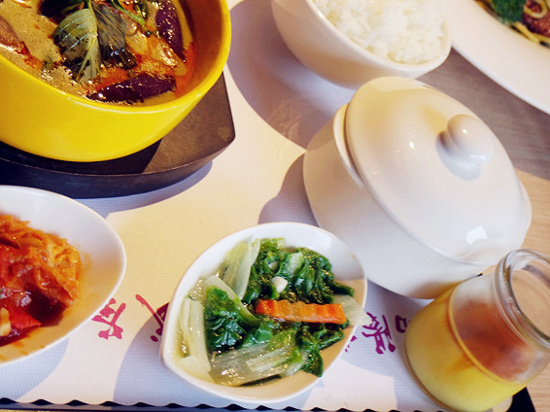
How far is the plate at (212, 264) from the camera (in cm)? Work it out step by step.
Endpoints: (168, 305), (364, 305)
Actual size ≈ 9.1 cm
Apparent size = 364 − 168 = 196 px
Focal length ≈ 1100 px
Distance = focal length × actual size ÷ apparent size = 1100 × 9.1 ÷ 196 = 51.1 cm
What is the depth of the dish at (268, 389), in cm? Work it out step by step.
Endpoints: (168, 305), (364, 305)
Actual size ≈ 9.1 cm
Apparent size = 364 − 168 = 196 px
Distance = focal length × actual size ÷ apparent size = 1100 × 9.1 ÷ 196 = 51.1 cm
